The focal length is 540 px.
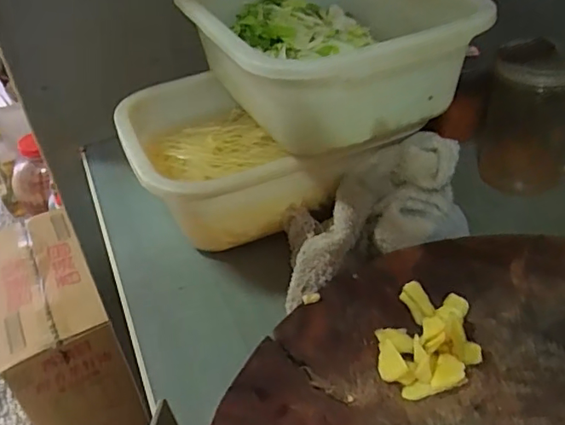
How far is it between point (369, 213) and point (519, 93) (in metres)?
0.19

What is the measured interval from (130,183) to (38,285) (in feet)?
1.73

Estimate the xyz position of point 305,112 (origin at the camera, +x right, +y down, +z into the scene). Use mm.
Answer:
(19, -83, 449)

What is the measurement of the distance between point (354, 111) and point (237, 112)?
20.8cm

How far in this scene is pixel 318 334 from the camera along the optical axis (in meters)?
0.40

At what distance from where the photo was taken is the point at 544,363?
36.7 cm

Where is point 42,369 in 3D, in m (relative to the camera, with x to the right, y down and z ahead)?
(-0.413, 0.270, 0.934)

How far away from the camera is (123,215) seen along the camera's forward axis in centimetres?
59.2

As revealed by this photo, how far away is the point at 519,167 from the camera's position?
22.86 inches

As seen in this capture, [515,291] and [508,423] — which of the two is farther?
[515,291]

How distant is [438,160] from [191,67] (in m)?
0.32

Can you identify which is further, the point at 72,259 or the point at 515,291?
the point at 72,259

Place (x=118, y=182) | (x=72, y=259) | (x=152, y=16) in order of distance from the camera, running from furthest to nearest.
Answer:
(x=72, y=259) → (x=118, y=182) → (x=152, y=16)

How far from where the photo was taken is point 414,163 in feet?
1.57

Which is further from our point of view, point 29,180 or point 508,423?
point 29,180

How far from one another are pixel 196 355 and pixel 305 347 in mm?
116

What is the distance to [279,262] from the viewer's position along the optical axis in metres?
0.55

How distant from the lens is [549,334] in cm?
38.1

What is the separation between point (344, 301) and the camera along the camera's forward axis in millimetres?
419

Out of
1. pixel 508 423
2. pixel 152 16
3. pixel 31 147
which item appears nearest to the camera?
pixel 508 423

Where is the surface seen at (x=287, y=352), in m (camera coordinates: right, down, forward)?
(0.004, 0.099, 0.390)

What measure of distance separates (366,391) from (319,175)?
202 millimetres

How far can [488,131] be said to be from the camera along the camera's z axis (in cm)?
60.2
